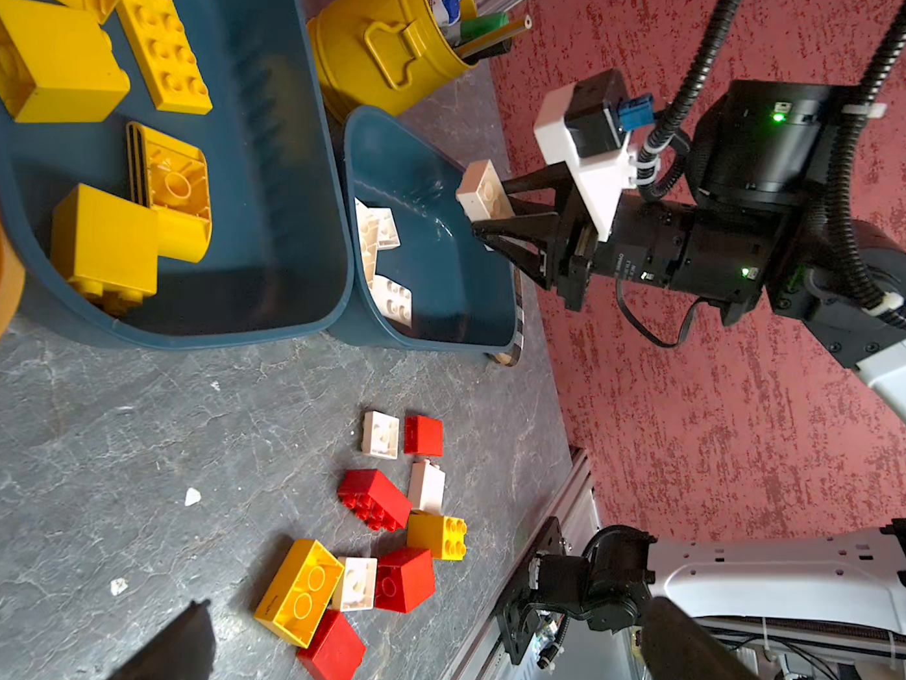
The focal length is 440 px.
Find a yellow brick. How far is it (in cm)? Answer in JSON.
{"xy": [306, 581], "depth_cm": 26.9}
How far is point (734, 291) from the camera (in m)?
0.299
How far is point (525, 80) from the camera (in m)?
0.725
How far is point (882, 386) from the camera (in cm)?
28.2
